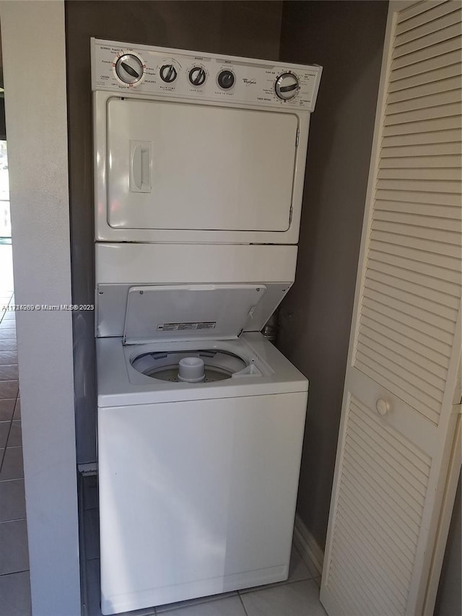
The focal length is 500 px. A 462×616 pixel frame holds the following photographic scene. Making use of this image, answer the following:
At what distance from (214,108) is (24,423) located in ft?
3.63

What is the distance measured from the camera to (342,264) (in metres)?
1.81

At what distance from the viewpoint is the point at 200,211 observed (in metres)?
1.65

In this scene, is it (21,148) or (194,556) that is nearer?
(21,148)

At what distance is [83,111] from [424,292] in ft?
5.01

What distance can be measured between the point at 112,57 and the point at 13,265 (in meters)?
0.67

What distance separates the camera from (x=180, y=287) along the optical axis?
1741 millimetres

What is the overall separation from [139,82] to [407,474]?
1356 mm

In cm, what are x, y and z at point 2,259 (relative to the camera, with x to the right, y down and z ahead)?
(-287, -61, 625)

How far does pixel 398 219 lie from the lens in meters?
1.37

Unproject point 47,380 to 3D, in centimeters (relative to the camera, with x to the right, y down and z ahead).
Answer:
(-51, 20, 137)

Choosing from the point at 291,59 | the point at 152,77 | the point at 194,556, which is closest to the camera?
the point at 152,77

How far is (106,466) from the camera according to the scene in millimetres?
1570

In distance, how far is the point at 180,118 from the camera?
156cm

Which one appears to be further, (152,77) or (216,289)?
(216,289)

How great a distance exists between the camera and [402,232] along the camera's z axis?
4.43ft

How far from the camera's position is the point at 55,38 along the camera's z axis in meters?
1.19

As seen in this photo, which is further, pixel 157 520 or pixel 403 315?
pixel 157 520

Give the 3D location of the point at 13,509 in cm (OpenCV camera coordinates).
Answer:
(-100, 92, 228)

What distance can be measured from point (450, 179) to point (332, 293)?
77cm

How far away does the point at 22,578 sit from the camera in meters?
1.92

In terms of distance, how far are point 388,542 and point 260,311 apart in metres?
0.94

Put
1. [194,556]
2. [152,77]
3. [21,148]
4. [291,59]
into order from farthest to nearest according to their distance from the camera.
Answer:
1. [291,59]
2. [194,556]
3. [152,77]
4. [21,148]
